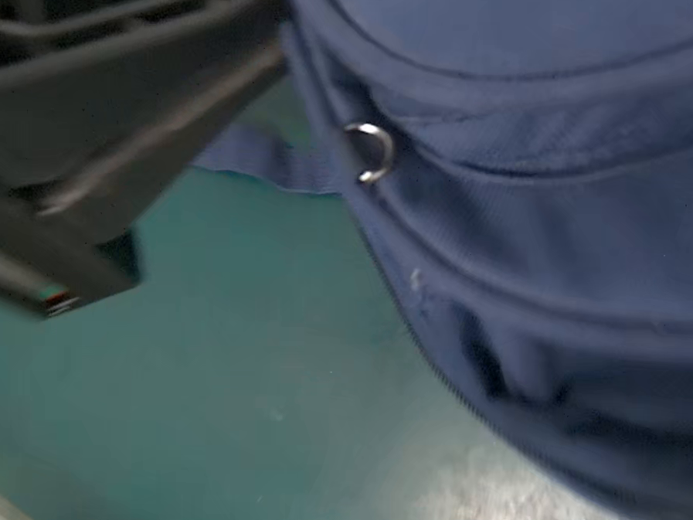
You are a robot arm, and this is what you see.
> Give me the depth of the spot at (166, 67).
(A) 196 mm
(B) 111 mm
(B)
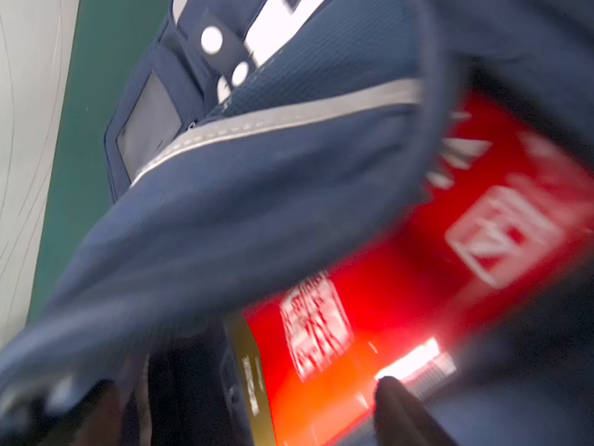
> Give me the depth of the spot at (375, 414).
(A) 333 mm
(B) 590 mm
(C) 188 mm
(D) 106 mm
(D)
